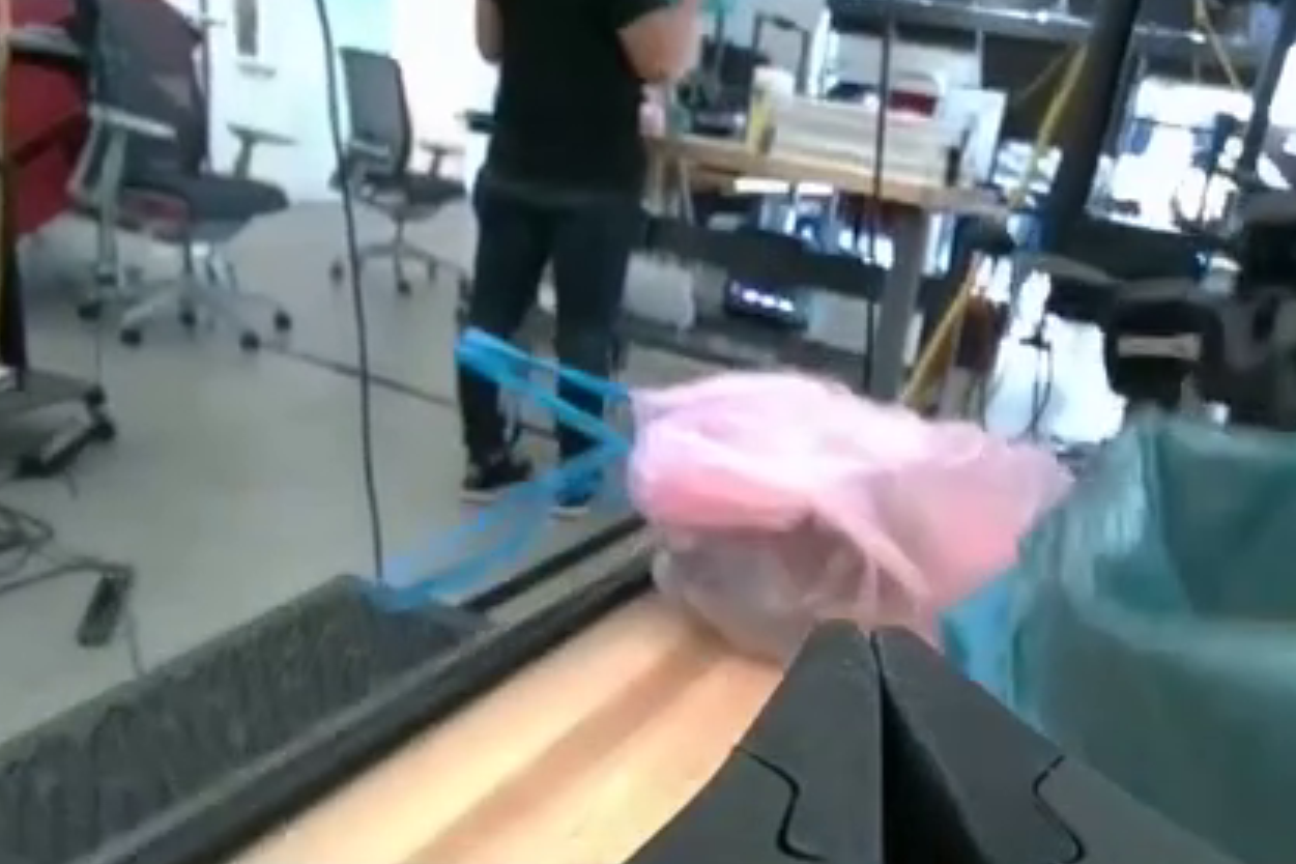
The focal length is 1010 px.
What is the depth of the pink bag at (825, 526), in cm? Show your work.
Actual size ~ 17.4 cm
Edge pixels: (787, 656), (863, 400)
Size in pixels = sqrt((863 - 787)**2 + (656 - 400)**2) = 267 px
Distance = focal length * actual size / size in pixels = 1010 * 17.4 / 267 = 65.8 cm
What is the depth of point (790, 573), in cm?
62.7
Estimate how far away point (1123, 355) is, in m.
0.612
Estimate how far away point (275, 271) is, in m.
4.044
